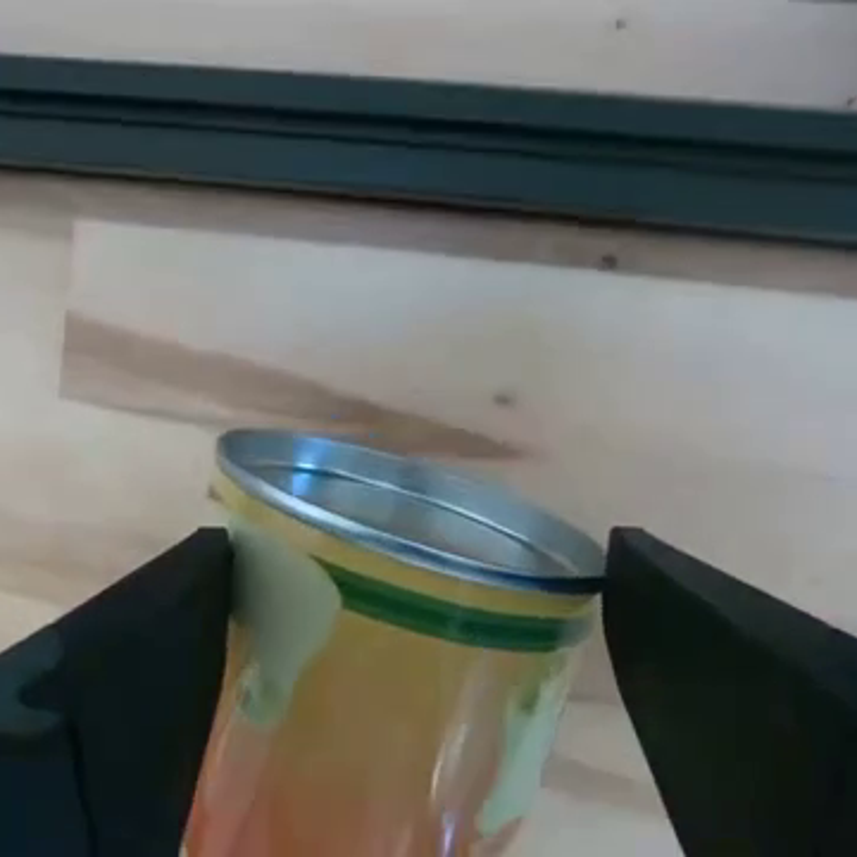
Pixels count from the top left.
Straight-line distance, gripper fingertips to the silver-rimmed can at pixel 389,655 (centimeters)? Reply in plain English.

Right now, the silver-rimmed can at pixel 389,655 is 1.6 centimeters from the gripper tips.

